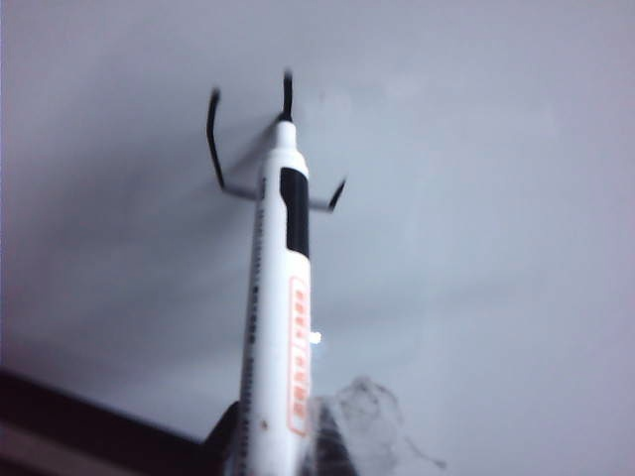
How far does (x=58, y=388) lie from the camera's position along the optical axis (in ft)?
1.199

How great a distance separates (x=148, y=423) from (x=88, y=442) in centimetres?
5.0

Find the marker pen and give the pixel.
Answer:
(280, 298)

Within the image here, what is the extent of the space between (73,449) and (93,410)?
0.031 metres

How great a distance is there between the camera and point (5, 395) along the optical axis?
0.372 m

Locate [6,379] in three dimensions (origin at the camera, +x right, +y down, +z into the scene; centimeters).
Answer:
(-26.5, 11.9, 37.7)

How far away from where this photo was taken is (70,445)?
35.2 cm

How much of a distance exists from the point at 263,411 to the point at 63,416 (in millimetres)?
360

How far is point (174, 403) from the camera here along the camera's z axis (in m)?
0.322

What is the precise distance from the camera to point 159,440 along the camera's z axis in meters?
0.359

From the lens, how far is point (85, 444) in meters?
0.354

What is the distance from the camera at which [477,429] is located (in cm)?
24.0

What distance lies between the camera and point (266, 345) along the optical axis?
0.320 feet

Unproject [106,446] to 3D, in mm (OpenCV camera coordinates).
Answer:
(-169, 164, 354)
